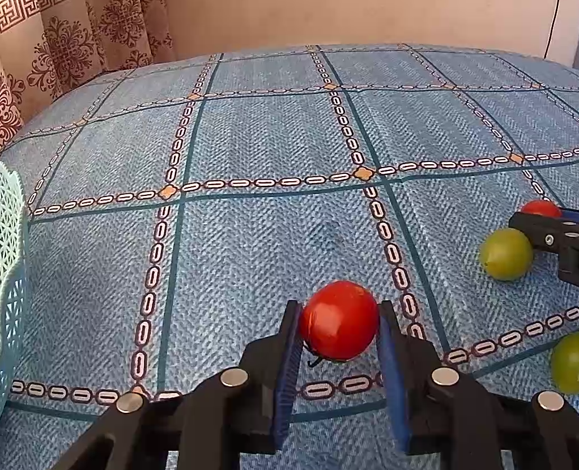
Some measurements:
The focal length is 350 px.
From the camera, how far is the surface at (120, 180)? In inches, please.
Roughly 9.0 in from the viewpoint.

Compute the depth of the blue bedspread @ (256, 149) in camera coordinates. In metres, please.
Approximately 0.242 m.

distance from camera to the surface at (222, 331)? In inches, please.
6.0 in.

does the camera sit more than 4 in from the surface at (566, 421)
no

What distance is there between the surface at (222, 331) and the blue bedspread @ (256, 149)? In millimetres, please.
Around 138 mm.

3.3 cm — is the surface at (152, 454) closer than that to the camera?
no

